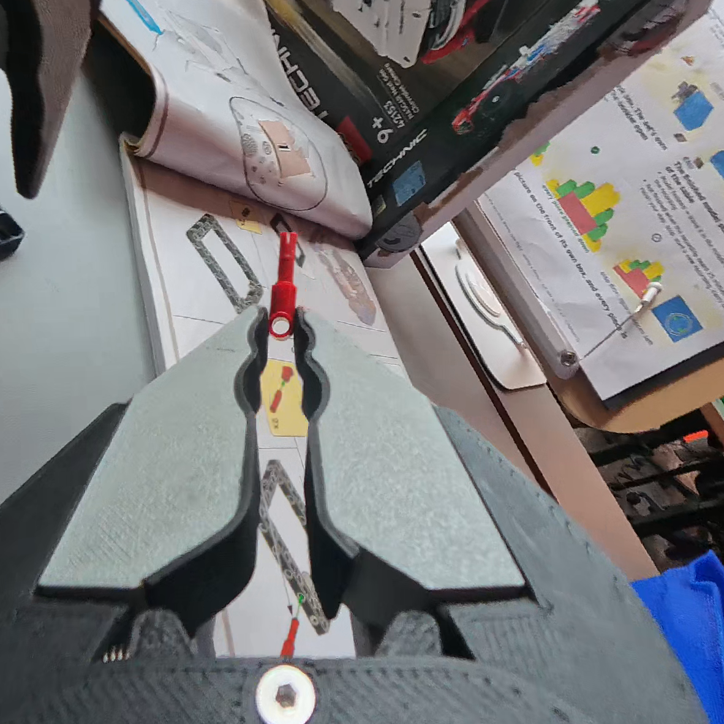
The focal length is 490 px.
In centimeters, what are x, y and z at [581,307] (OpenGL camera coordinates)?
(17.0, 4.4, -42.9)

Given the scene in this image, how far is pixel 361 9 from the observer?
1.240 feet

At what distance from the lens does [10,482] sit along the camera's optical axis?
137mm

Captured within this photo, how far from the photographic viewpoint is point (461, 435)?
0.307 feet

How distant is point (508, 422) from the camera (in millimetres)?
469

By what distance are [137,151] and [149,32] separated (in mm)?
103

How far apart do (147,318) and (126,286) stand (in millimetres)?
18

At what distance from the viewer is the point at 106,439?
81 mm

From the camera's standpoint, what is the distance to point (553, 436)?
0.537 m

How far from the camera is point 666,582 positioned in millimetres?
300

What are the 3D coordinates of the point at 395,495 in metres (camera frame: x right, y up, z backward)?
(0.004, -0.021, -0.079)

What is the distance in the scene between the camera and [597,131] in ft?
1.456

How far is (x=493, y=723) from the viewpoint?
0.167ft

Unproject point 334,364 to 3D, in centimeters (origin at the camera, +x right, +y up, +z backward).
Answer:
(-0.7, -0.1, -10.9)
